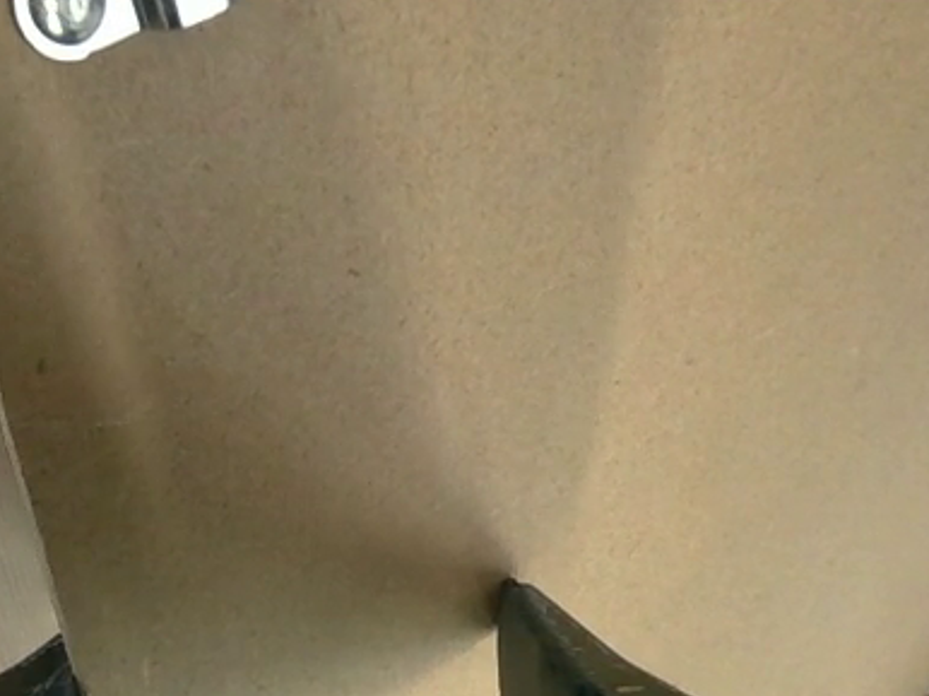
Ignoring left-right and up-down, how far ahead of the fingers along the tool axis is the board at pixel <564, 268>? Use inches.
0.7in
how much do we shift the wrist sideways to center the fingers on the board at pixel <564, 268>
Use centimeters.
Right by 3.1cm
